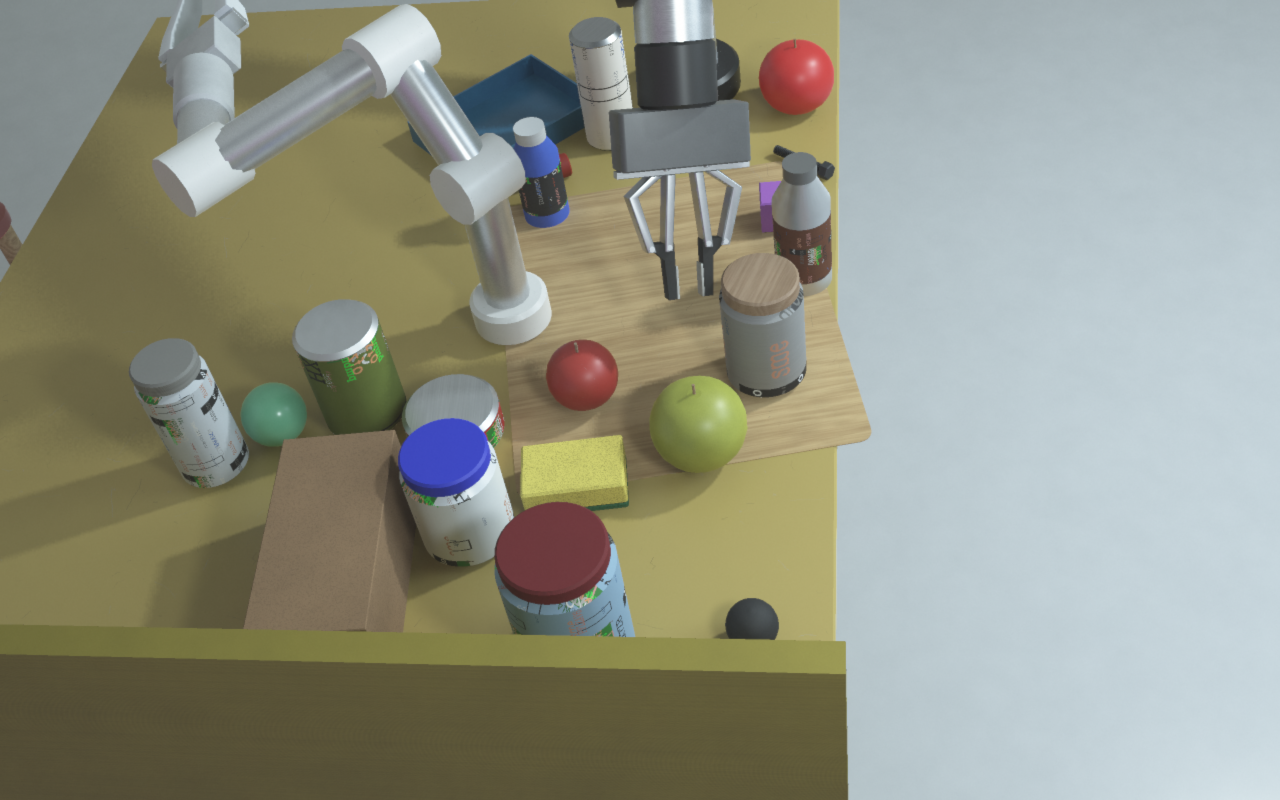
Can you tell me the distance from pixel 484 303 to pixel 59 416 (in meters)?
0.413

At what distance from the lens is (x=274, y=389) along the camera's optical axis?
121.1cm

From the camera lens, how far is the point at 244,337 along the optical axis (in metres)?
1.344

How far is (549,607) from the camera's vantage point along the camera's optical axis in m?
0.945

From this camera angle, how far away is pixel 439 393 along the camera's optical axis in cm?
121.2

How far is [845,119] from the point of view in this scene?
2527 mm

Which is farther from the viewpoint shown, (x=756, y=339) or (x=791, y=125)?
(x=791, y=125)

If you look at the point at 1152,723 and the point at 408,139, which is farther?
the point at 1152,723

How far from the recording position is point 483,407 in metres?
1.195

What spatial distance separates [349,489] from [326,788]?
0.868ft

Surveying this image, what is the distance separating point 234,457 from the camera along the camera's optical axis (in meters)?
1.205

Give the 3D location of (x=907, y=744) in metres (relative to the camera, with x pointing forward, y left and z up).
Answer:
(1.681, -0.323, -0.416)

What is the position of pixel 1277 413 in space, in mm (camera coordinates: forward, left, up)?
(1955, -896, -19)

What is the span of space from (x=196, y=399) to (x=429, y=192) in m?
0.414

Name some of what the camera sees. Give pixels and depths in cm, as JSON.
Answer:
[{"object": "can", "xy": [349, 367], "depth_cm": 116.3}, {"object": "sponge", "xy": [576, 473], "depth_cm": 113.7}]

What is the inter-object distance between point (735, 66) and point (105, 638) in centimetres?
95.0

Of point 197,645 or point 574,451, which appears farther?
point 574,451

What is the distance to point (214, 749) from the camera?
860mm
